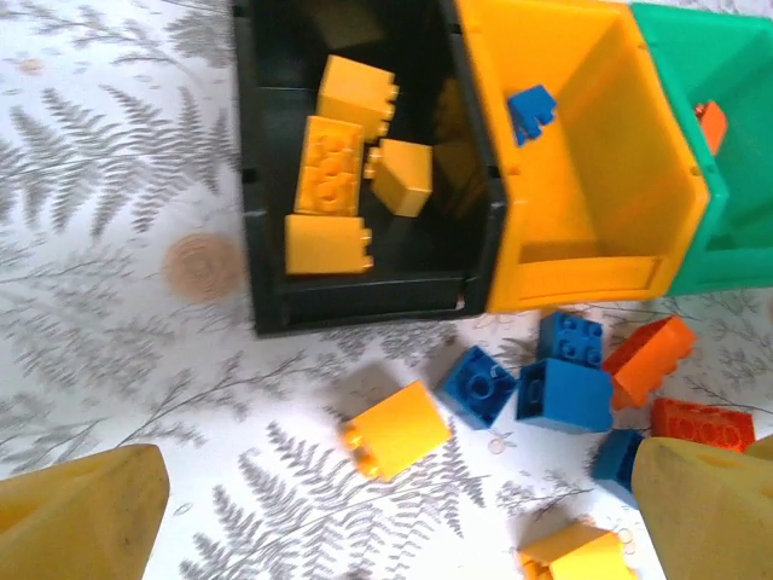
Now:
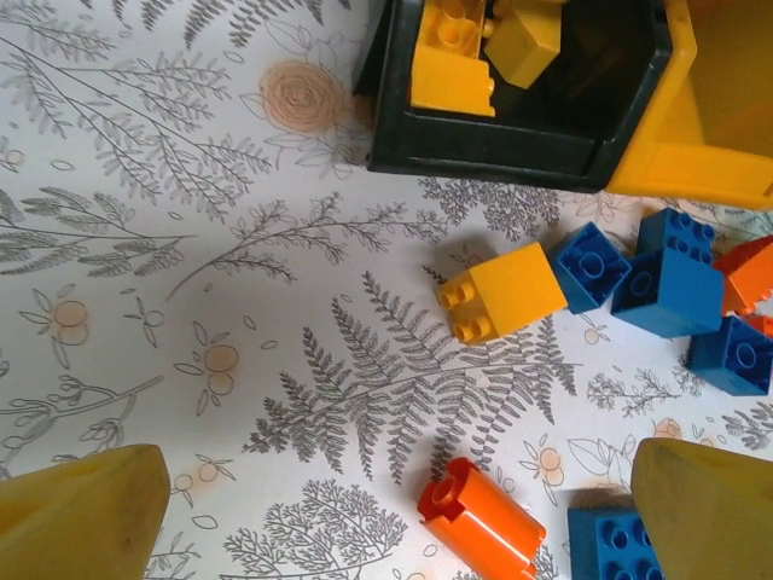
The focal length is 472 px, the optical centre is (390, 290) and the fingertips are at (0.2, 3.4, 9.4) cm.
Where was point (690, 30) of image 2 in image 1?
[522, 181]
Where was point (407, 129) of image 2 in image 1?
[281, 305]
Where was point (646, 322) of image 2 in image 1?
[547, 425]
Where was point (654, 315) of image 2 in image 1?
[548, 422]
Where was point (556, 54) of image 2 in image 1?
[429, 193]
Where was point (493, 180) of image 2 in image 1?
[378, 323]
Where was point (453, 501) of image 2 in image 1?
out of view
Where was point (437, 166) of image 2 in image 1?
[319, 325]
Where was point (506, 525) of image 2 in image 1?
out of view
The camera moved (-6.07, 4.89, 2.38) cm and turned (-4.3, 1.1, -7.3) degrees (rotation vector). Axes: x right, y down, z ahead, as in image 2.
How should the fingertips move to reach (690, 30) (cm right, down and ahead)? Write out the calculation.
Same point in image 1: (522, 181)
Lens distortion: small
Corrected for the turn = (522, 181) rotated by (4.3, -1.1, 7.3) degrees = (530, 161)
Parallax in x = 530 - 690 = -160 px
Pixels from centre = 530 - 390 = 140 px
Depth = (focal length * move right - pixels from centre * move ahead) / parallax = (472 * (-6.07) - 140 * 2.38) / (-160) = (-2865.04 - 333.2) / (-160) = -3198.24 / (-160) = 20.0 cm
Right of the camera: about 12.9 cm
Down from the camera: about -11.2 cm
Offset = (right, down, depth) - fingertips = (12.9, -11.2, 20.0) - (0.2, 3.4, 9.4) = (12.7, -14.6, 10.6) cm
Would the fingertips close on that exact spot? no
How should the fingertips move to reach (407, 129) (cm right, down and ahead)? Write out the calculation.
Same point in image 1: (281, 305)
Lens distortion: small
Corrected for the turn = (281, 305) rotated by (4.3, -1.1, 7.3) degrees = (272, 255)
Parallax in x = 272 - 407 = -135 px
Pixels from centre = 272 - 390 = -118 px
Depth = (focal length * move right - pixels from centre * move ahead) / parallax = (472 * (-6.07) - (-118) * 2.38) / (-135) = (-2865.04 - (-280.84)) / (-135) = -2584.2 / (-135) = 19.1 cm
Right of the camera = (x - centre x) * depth / focal length = (407 - 390) * 19.1 / 472 = 0.7 cm
Down from the camera = (y - centre y) * depth / focal length = (129 - 290) * 19.1 / 472 = -6.5 cm
Offset = (right, down, depth) - fingertips = (0.7, -6.5, 19.1) - (0.2, 3.4, 9.4) = (0.5, -9.9, 9.7) cm
Would the fingertips close on that exact spot? no
